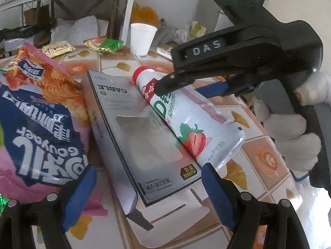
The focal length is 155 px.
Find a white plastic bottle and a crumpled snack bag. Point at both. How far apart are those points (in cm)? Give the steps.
White plastic bottle: pixel (194, 121), depth: about 16.0 cm
Crumpled snack bag: pixel (30, 125), depth: about 9.6 cm
Offset in the image plane: about 14.3 cm
Depth offset = 16.0 - 9.6 = 6.4 cm
Straight-line distance = sqrt(offset in the image plane^2 + depth offset^2) = sqrt(14.3^2 + 6.4^2) = 15.7 cm
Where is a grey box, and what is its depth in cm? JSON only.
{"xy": [139, 141], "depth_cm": 14.5}
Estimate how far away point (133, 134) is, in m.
0.150
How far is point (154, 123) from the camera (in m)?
0.179
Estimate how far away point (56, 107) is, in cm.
13.3
